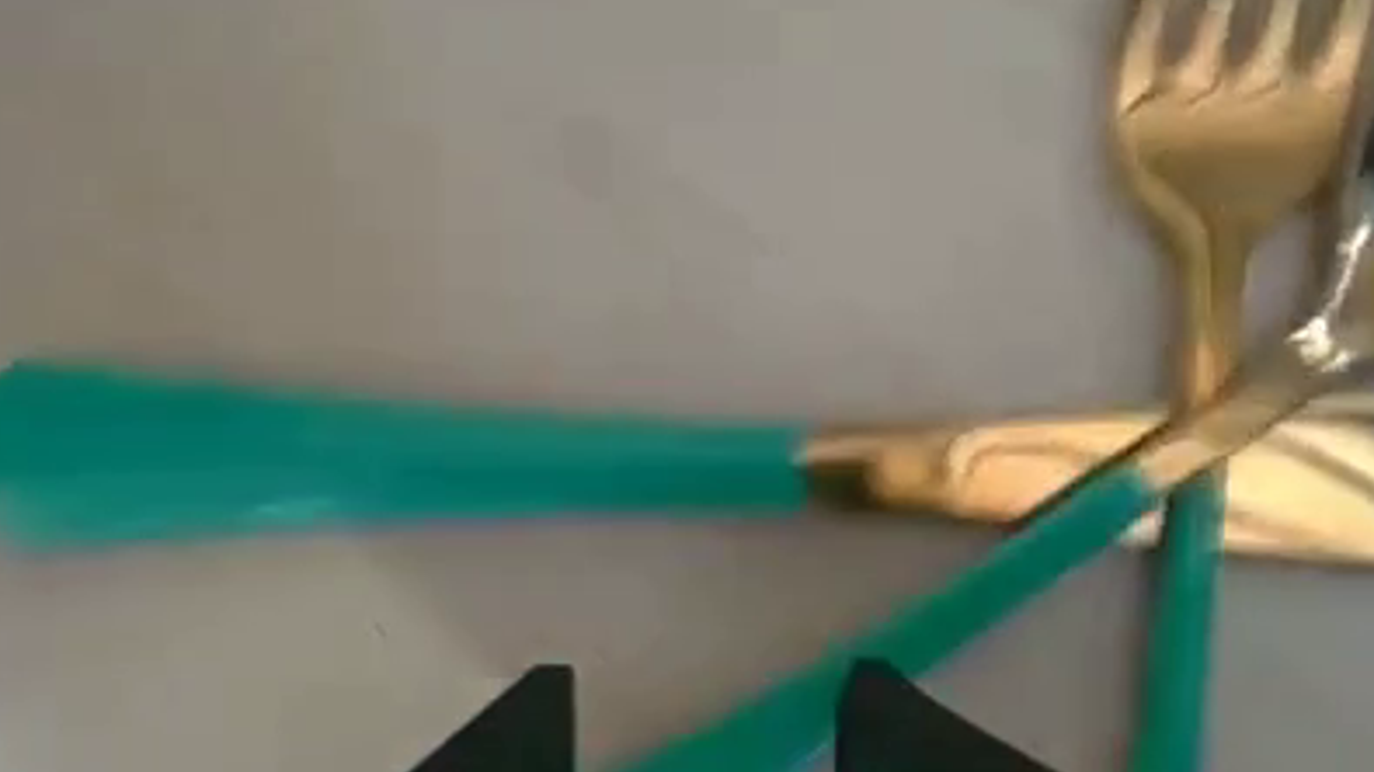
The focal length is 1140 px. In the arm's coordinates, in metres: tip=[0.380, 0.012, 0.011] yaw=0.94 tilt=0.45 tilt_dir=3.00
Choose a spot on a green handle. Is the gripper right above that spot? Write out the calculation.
Green handle: at (113, 453)
Where the gripper would land: (740, 691)
Error right in the image ~ -0.080 m
Error up in the image ~ 0.028 m
Image right, in the arm's axes = (cos(yaw), sin(yaw)) = (cos(0.94), sin(0.94)) = (0.590, 0.808)
Image up, in the arm's axes = (-sin(yaw), cos(yaw)) = (-0.808, 0.590)
Move = error right * image right + error up * image up = -0.080 * (0.590, 0.808) + 0.028 * (-0.808, 0.590) = (-0.070, -0.048) m
Target = tip + move = (0.380, 0.012) + (-0.070, -0.048) = (0.310, -0.036) m
Length of the move = sqrt((-0.070)**2 + (-0.048)**2) = 0.085 m
Lined up (within 0.02 m)? 0.085 >= 0.02, so no
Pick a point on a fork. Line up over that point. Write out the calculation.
Fork: at (1233, 106)
Where the gripper would land: (740, 691)
Error right in the image ~ 0.054 m
Error up in the image ~ 0.064 m
Image right, in the arm's axes = (cos(yaw), sin(yaw)) = (cos(0.94), sin(0.94)) = (0.590, 0.808)
Image up, in the arm's axes = (-sin(yaw), cos(yaw)) = (-0.808, 0.590)
Move = error right * image right + error up * image up = 0.054 * (0.590, 0.808) + 0.064 * (-0.808, 0.590) = (-0.020, 0.081) m
Target = tip + move = (0.380, 0.012) + (-0.020, 0.081) = (0.360, 0.093) m
Length of the move = sqrt((-0.020)**2 + 0.081**2) = 0.083 m
Lined up already (within 0.02 m)? 0.083 >= 0.02, so no
